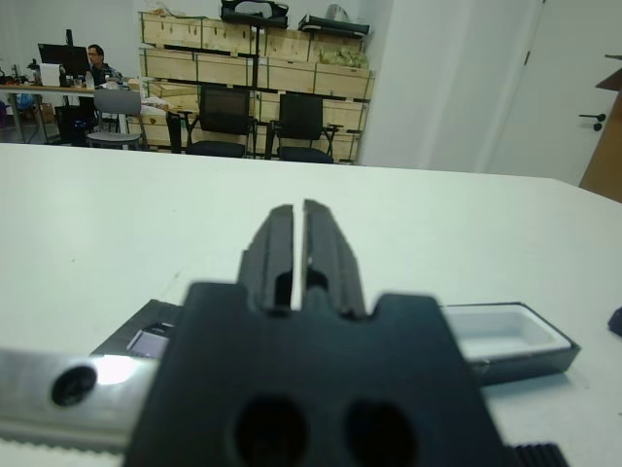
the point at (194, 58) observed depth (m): 2.78
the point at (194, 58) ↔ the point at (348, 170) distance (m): 2.91
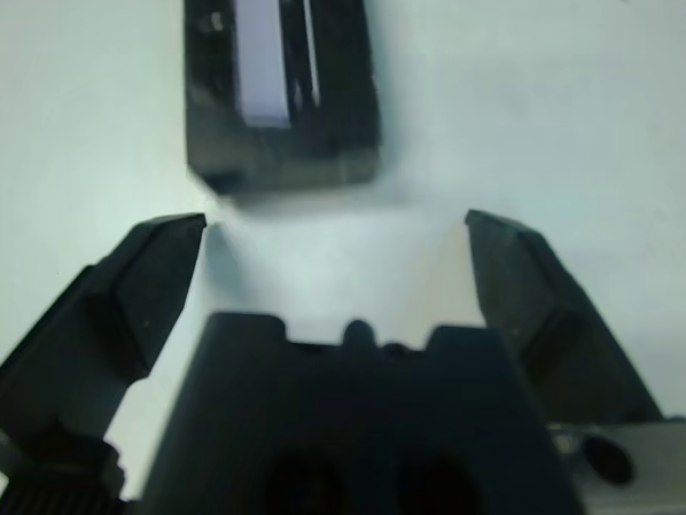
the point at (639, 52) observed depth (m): 0.13
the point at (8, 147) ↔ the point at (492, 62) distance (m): 0.19
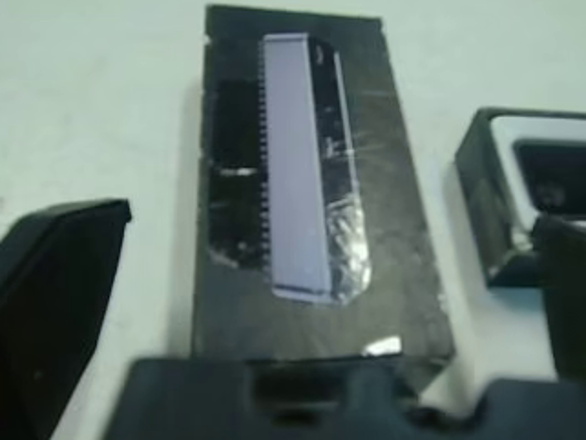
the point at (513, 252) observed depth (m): 0.14
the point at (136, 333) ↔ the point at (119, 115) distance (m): 0.08
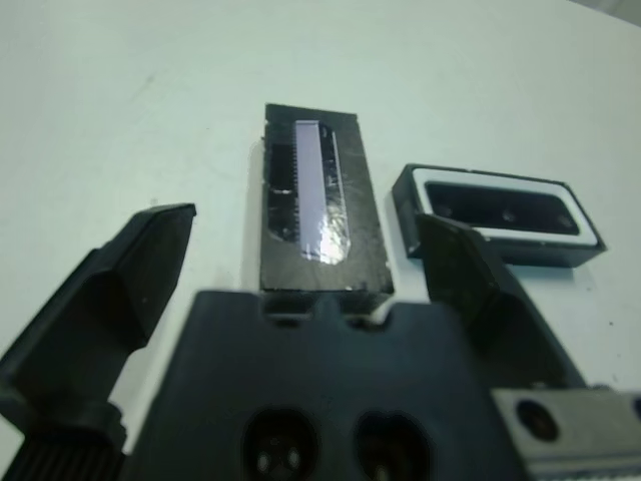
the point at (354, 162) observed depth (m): 0.15
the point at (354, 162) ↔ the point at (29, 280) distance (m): 0.16
